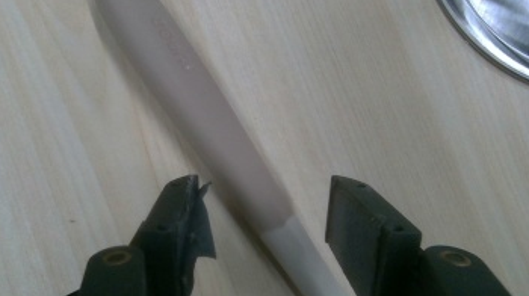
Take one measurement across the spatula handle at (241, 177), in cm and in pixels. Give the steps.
Real size ~ 2.1 cm
Endpoints: (219, 193), (264, 163)
Size in the image = sqrt((264 - 219)**2 + (193 - 163)**2) = 54 px
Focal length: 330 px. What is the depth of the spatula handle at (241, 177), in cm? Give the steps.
Distance = focal length * real size / size in the image = 330 * 2.1 / 54 = 12.8 cm
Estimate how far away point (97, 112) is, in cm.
12.6
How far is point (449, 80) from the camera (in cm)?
14.3
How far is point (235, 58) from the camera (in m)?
0.134
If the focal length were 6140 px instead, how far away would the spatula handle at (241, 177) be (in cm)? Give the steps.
Distance = focal length * real size / size in the image = 6140 * 2.1 / 54 = 238.8 cm
